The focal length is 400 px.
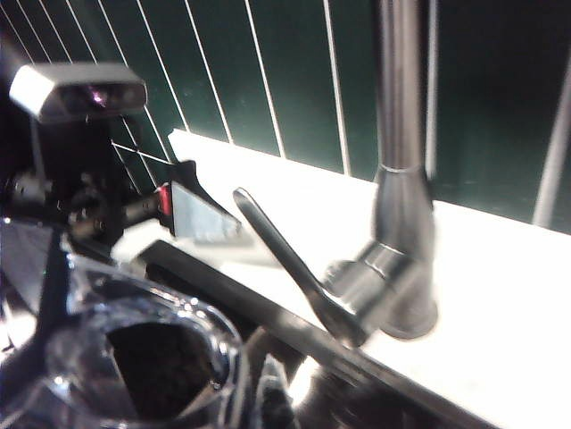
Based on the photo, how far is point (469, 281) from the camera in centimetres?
33.2

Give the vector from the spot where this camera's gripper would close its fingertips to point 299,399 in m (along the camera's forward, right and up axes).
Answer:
(0.181, 0.015, -0.089)

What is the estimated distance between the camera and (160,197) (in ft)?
1.032

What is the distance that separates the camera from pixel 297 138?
391mm

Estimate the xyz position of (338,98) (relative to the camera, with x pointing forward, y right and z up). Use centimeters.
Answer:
(33.1, 3.9, 9.3)

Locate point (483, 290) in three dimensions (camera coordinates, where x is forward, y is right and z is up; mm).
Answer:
(323, 152, -61)

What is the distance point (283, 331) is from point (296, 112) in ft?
0.630

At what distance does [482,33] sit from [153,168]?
51.4 centimetres

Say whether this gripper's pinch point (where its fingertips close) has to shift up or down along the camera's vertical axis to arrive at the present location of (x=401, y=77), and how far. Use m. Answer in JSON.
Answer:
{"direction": "up", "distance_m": 0.101}

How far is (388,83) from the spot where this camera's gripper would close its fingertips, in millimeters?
151

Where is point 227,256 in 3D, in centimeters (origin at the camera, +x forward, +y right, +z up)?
(41.0, -6.3, -4.3)

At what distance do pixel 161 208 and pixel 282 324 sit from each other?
133 millimetres

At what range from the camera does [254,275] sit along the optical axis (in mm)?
381

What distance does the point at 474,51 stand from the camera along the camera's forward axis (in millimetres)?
246

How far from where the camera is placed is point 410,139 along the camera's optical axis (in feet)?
0.690

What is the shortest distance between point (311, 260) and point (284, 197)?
89 millimetres

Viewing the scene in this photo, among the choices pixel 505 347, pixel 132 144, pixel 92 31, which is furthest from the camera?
pixel 132 144

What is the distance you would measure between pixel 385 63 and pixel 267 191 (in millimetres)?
278

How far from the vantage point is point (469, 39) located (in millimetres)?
244

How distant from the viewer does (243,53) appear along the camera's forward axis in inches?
14.49

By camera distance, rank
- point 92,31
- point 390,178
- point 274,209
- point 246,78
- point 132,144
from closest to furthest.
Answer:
point 390,178 → point 246,78 → point 274,209 → point 92,31 → point 132,144

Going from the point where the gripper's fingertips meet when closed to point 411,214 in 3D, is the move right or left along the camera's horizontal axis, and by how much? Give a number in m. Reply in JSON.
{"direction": "right", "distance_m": 0.079}

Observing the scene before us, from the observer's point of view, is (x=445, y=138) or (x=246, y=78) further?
(x=246, y=78)

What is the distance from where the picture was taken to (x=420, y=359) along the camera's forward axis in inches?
11.32

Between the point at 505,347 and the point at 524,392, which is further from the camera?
the point at 505,347

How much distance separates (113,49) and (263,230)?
395 millimetres

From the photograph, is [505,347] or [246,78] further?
[246,78]
